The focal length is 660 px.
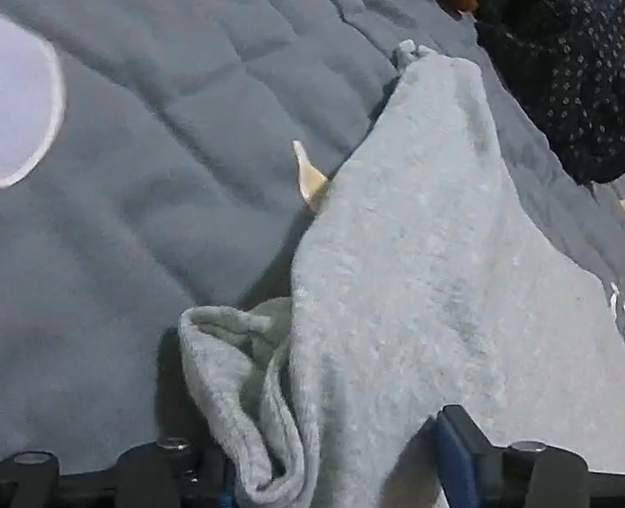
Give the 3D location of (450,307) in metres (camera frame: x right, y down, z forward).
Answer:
(0.040, 0.015, 0.187)

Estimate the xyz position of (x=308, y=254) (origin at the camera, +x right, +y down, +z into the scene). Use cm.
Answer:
(-0.1, 0.0, 16.3)

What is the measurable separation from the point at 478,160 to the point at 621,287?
1.065ft

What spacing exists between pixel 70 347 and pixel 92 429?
0.053ft

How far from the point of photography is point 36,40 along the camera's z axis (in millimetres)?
148

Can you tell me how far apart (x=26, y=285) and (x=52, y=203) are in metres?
0.022

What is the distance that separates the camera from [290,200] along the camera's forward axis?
201 mm

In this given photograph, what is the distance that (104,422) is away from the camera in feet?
0.381

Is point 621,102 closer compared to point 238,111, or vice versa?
point 238,111

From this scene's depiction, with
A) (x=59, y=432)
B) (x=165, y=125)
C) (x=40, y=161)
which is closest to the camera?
(x=59, y=432)

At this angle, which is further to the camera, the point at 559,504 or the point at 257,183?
the point at 257,183

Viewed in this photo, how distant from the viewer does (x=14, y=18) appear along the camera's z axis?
0.146 m

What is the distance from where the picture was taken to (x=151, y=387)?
12.8 centimetres

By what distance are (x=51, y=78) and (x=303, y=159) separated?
0.095m

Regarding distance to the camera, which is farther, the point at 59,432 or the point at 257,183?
the point at 257,183

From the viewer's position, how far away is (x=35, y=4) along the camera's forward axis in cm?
15.4

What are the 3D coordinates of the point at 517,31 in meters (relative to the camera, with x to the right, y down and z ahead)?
(0.188, -0.208, 0.569)

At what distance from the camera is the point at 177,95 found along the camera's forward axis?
18.4cm

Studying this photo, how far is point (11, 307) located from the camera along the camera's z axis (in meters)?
0.113

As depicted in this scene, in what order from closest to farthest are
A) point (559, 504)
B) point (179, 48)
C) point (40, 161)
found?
point (559, 504), point (40, 161), point (179, 48)

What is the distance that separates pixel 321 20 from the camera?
0.965ft

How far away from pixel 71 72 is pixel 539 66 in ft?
1.589

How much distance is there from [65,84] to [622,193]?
85.5cm
